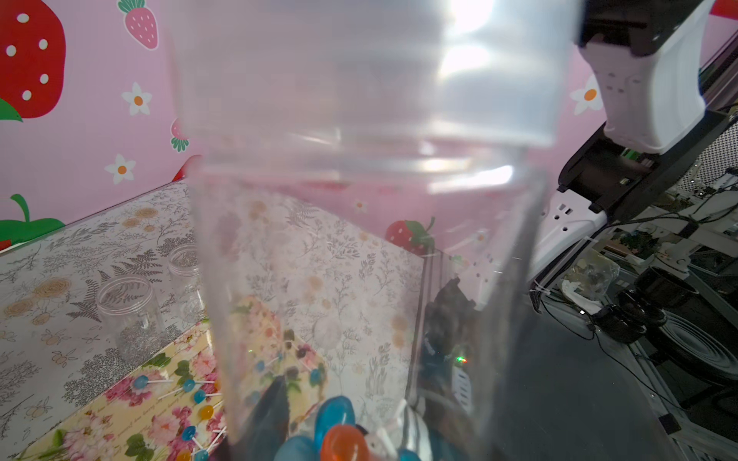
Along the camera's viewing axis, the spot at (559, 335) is 61.0 cm out.
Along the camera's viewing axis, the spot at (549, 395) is 48.5 cm out.
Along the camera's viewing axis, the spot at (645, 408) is 51.7 cm out.
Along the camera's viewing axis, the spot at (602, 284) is 74.9 cm out.
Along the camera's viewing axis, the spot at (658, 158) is 29.1 cm out.
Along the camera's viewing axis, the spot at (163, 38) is 55.8 cm out.
